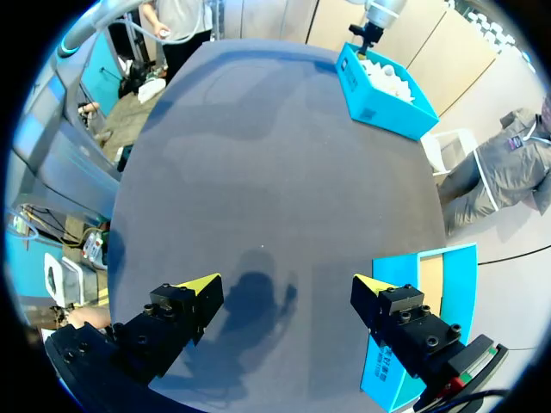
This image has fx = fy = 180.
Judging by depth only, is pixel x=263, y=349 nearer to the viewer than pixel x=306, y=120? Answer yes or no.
Yes.

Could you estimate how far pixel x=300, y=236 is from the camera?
14.2 inches.

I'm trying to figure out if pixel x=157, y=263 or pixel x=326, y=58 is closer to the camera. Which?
Pixel x=157, y=263.

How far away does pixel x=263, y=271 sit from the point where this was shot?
13.1 inches.

